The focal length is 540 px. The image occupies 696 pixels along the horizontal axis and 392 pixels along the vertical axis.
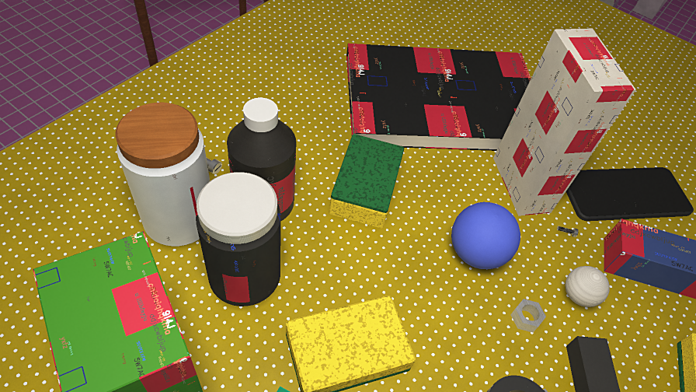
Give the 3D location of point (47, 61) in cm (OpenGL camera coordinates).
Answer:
(-105.7, 47.2, -189.4)

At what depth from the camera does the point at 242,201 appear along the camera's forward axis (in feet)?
1.388

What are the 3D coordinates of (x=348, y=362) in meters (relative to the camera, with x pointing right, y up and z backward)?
(0.000, -0.140, -0.452)

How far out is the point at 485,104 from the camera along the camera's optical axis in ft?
2.205

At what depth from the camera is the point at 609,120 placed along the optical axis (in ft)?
1.603

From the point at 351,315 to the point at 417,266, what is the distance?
4.01 inches

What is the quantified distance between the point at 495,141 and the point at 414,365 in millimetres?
295

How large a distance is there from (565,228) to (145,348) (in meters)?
0.451

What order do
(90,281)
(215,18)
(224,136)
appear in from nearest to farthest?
(90,281)
(224,136)
(215,18)

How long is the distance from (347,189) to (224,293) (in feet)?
0.530

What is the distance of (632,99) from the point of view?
74.3 centimetres

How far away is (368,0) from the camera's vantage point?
2.697 ft

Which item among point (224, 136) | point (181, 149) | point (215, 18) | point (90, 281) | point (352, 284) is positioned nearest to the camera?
point (90, 281)

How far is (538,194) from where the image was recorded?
0.568 meters

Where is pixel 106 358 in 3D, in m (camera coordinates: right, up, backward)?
(-0.137, -0.092, -0.305)

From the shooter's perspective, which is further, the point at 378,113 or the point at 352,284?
the point at 378,113

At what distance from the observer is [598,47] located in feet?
1.612

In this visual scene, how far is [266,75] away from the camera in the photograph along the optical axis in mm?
696

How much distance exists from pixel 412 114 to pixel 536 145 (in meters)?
0.158

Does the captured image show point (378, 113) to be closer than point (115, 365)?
No

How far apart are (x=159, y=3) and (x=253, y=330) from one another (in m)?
2.012

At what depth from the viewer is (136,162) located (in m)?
0.433
